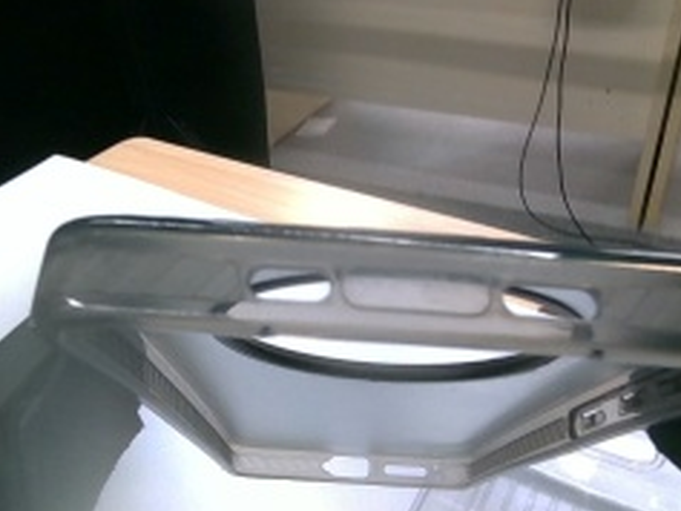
| farther from lens, the spot at (573, 67) or the spot at (395, 84) | spot at (395, 84) |
| the spot at (670, 144) depth from viewpoint (cm) | 139 |
| farther target (the spot at (165, 437), the spot at (294, 208)) | spot at (294, 208) |
| the spot at (248, 73) z-depth (cm) | 146 |
